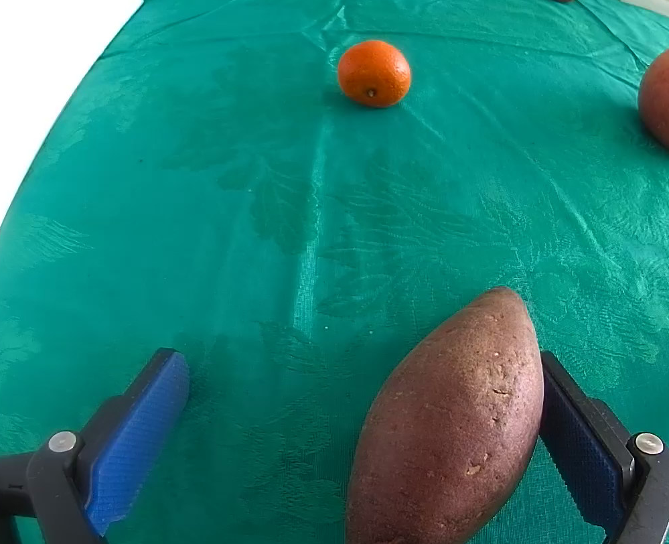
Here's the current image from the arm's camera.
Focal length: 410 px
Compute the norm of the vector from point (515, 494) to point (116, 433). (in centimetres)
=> Measured point to point, point (515, 494) and point (116, 433) are 10.1cm apart.
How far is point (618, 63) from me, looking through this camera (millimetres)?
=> Measured from the camera, point (618, 63) is 222mm away.
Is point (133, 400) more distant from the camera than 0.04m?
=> yep
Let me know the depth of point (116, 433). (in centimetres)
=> The range from the camera to point (116, 433) is 7.5cm.
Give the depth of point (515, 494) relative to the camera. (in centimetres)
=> Point (515, 494) has a depth from the camera of 9.4cm.
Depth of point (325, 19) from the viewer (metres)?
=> The distance between the lens and point (325, 19) is 0.250m.
